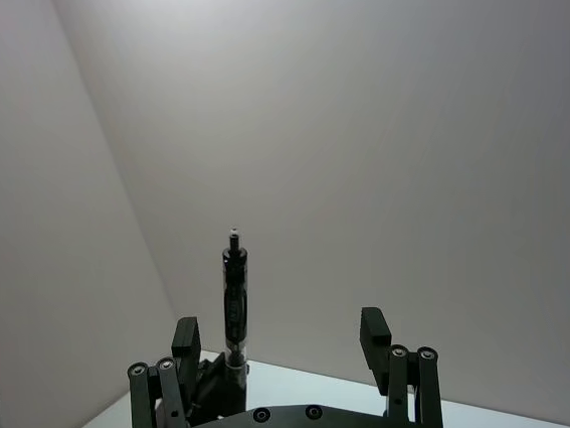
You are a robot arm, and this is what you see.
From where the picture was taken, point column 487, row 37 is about 43 cm away.
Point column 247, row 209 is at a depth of 73 cm.
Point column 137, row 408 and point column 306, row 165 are 53 cm apart.
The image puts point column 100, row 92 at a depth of 78 cm.
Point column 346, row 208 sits 62 cm from the camera.
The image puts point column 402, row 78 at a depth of 49 cm.
